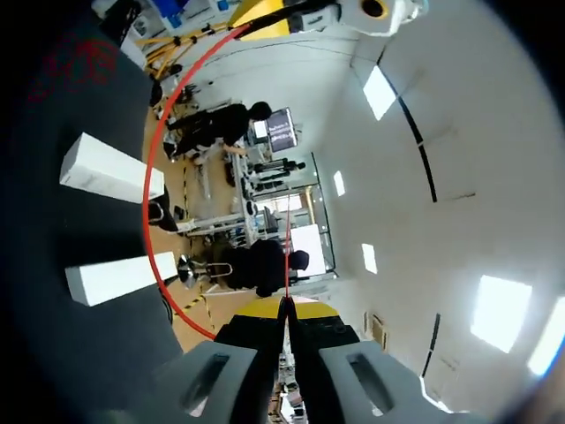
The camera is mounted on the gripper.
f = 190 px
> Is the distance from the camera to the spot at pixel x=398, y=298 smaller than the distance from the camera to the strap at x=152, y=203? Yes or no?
No
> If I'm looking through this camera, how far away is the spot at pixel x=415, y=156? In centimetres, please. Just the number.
161.5
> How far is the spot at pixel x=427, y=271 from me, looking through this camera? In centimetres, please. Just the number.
164.9
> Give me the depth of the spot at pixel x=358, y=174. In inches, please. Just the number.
133.7
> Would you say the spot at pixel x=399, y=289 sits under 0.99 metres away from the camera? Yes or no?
No
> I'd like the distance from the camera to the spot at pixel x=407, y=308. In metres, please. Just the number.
2.064
